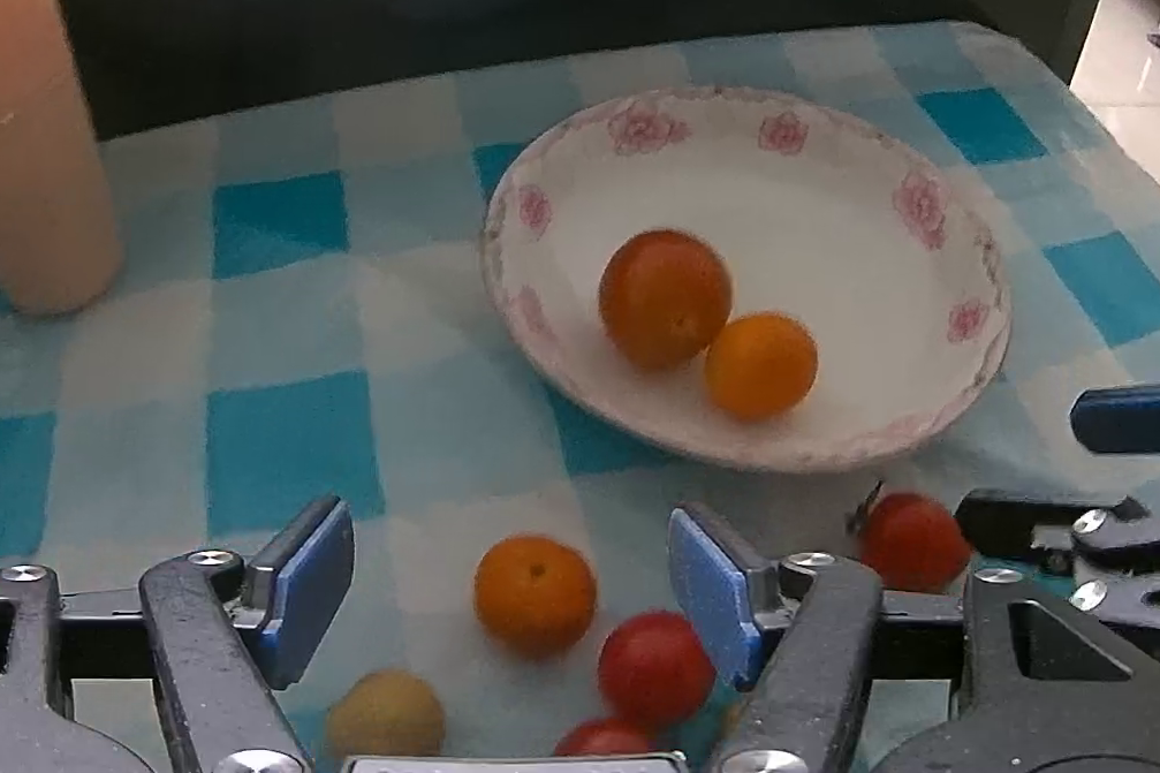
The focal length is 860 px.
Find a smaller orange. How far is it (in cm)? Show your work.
Position in the image: (762, 366)
Edges: (761, 312), (761, 423)
Size in the image = 423 − 312 = 111 px
True size ≈ 3.2 cm
Depth = focal length × true size / size in the image = 860 × 3.2 / 111 = 24.8 cm
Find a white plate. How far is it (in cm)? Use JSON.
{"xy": [923, 188], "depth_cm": 29.5}
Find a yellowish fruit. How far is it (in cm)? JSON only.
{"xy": [387, 712], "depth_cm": 18.0}
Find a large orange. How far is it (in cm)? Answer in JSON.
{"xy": [666, 300], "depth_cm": 24.6}
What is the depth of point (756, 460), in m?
0.215
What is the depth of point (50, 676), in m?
0.068
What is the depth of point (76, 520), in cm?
23.3
